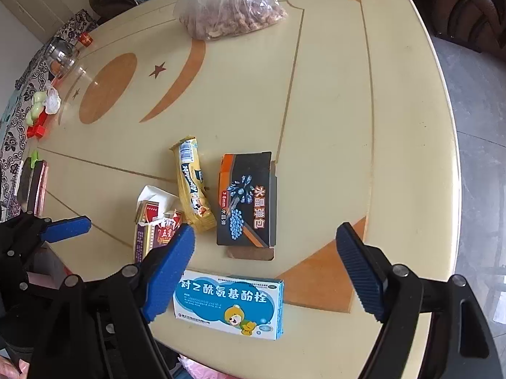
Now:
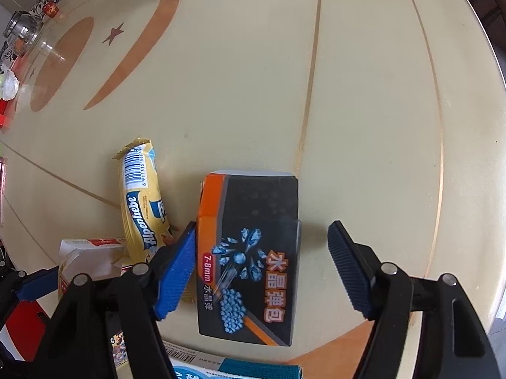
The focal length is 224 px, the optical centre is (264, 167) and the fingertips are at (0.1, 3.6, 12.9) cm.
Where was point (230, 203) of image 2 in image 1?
[236, 165]
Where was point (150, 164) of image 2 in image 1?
[195, 151]
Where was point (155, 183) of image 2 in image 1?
[197, 161]
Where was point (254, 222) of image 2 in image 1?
[248, 172]
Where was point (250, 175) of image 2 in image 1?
[247, 153]
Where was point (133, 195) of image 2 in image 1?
[185, 165]
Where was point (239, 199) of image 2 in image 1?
[241, 163]
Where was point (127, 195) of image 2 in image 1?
[181, 165]
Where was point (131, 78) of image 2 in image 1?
[177, 103]
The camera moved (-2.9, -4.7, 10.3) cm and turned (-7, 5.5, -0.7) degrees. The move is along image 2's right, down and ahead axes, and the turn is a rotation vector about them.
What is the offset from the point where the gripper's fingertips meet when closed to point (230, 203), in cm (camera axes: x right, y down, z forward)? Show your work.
In image 1: (236, 165)
Lens distortion: small
Without the rotation = (236, 165) rotated by (7, -5.5, 0.7) degrees = (214, 137)
Shift in y = 137 - 203 = -66 px
Pixels from centre = 137 - 167 = -30 px
Depth = (focal length · move down - pixels from centre · move ahead) / shift = (224 · (-4.7) - (-30) · 10.3) / (-66) = (-1052.8 - (-309)) / (-66) = -743.8 / (-66) = 11.3 cm
Right of the camera = (x - centre x) · depth / focal length = (230 - 264) · 11.3 / 224 = -1.7 cm
Down from the camera = (y - centre y) · depth / focal length = (203 - 167) · 11.3 / 224 = 1.8 cm
Offset = (right, down, depth) - fingertips = (-1.7, 1.8, 11.3) - (0.1, 3.6, 12.9) = (-1.8, -1.8, -1.6) cm
Between the fingers? no
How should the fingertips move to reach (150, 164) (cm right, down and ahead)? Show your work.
In image 1: (195, 151)
Lens distortion: large, but it mostly cancels out here
Without the rotation = (195, 151) rotated by (7, -5.5, 0.7) degrees = (170, 121)
Shift in y = 121 - 164 = -43 px
Pixels from centre = 121 - 167 = -46 px
Depth = (focal length · move down - pixels from centre · move ahead) / shift = (224 · (-4.7) - (-46) · 10.3) / (-43) = (-1052.8 - (-473.8)) / (-43) = -579 / (-43) = 13.5 cm
Right of the camera ≈ -7.6 cm
Down from the camera ≈ -0.2 cm
Offset = (right, down, depth) - fingertips = (-7.6, -0.2, 13.5) - (0.1, 3.6, 12.9) = (-7.7, -3.8, 0.6) cm
Between the fingers? no
